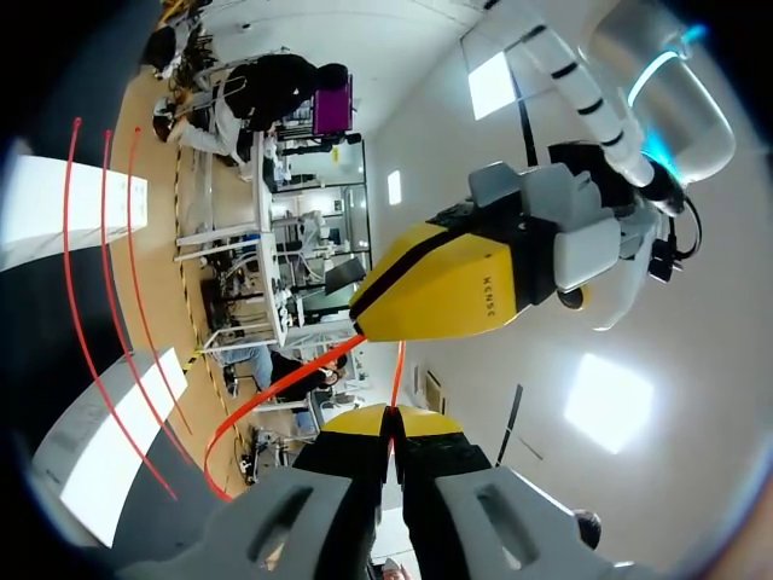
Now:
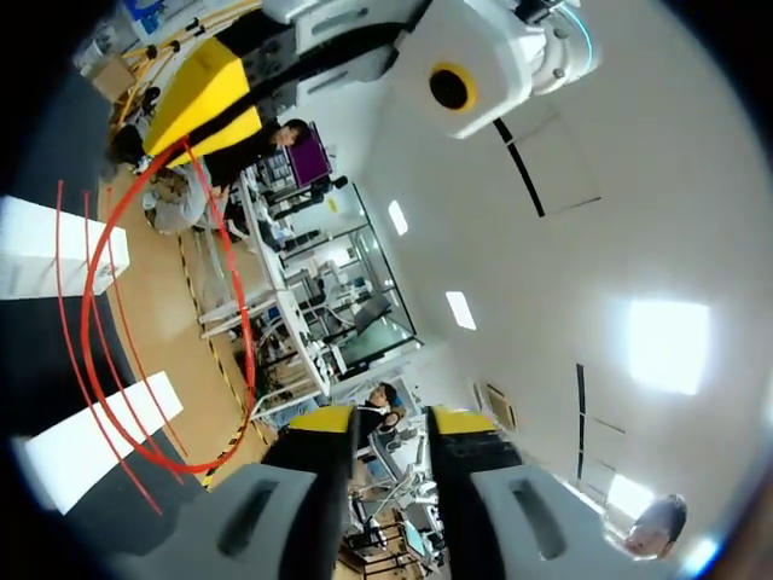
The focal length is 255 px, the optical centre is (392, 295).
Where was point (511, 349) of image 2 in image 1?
[461, 348]
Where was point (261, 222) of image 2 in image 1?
[267, 160]
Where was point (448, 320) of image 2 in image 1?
hidden
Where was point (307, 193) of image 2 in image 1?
[317, 139]
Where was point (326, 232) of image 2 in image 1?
[320, 179]
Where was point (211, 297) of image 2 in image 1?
[193, 219]
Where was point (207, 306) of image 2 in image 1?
[187, 228]
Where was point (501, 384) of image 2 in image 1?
[441, 376]
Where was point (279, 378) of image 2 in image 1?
[236, 314]
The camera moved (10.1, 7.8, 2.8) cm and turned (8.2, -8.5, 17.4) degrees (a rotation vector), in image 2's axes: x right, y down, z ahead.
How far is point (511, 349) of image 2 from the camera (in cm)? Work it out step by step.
Same point in image 1: (461, 348)
Lens distortion: too large to triangulate
Estimated depth ≈ 272.4 cm
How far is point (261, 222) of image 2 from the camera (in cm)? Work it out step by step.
Same point in image 1: (267, 160)
Lens distortion: too large to triangulate
Estimated depth ≈ 161.6 cm
